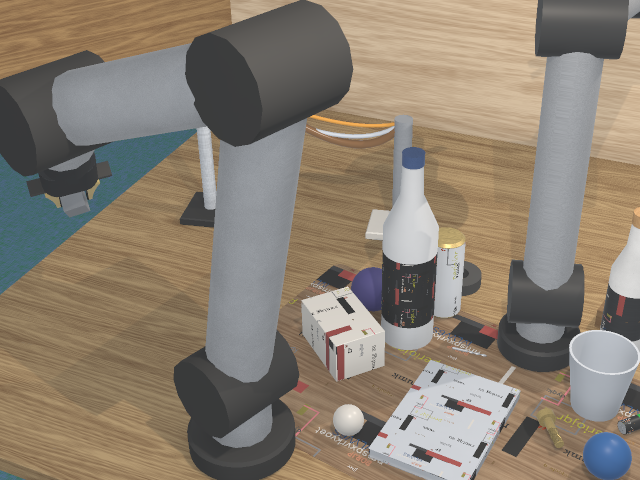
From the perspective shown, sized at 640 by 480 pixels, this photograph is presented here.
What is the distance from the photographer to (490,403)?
1.24 m

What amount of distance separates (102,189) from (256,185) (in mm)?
2492

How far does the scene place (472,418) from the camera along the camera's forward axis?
3.986ft

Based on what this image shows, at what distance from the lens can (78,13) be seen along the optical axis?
11.885ft

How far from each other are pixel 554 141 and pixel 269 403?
0.47m

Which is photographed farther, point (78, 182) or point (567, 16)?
point (78, 182)

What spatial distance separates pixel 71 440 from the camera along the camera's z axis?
47.95 inches

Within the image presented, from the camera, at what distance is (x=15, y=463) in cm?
119.0

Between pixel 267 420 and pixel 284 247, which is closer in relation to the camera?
pixel 284 247

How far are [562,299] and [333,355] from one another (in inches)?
12.45

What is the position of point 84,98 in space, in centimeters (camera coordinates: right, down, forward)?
(-23.2, -13.9, 92.5)

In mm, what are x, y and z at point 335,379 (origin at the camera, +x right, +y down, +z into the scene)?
(21, 193, 1300)

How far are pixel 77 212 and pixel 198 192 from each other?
1.505 ft

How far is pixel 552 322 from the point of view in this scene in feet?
4.18

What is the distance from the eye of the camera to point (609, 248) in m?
1.56

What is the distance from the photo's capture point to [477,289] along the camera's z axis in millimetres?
1467

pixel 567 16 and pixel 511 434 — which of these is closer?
pixel 567 16

